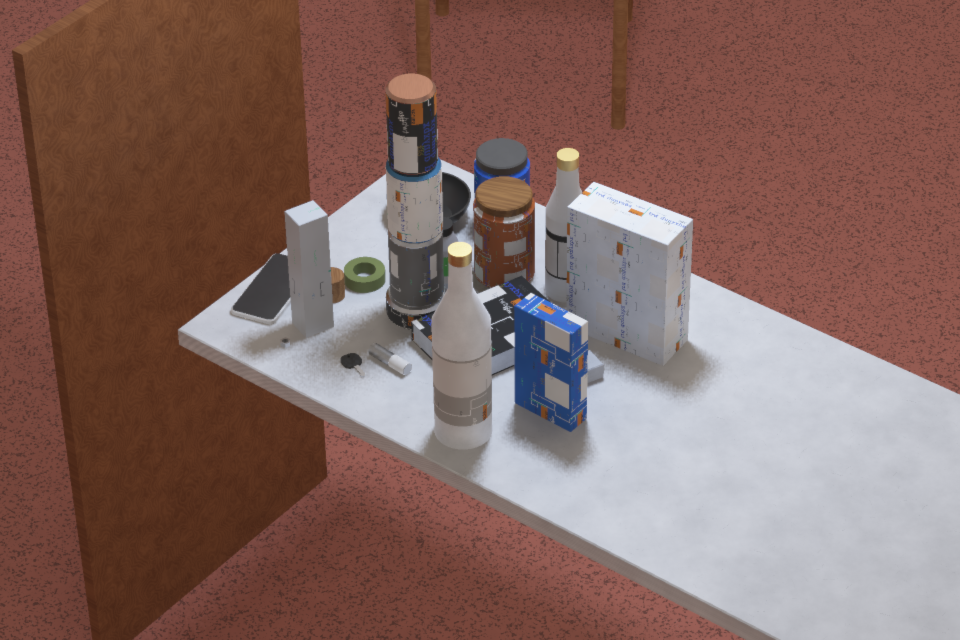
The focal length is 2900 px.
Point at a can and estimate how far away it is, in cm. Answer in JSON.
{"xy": [415, 204], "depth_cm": 384.2}
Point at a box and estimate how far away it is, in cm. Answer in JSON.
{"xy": [551, 362], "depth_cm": 375.8}
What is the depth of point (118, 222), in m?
4.172
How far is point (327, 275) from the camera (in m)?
3.921
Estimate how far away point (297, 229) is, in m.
3.850
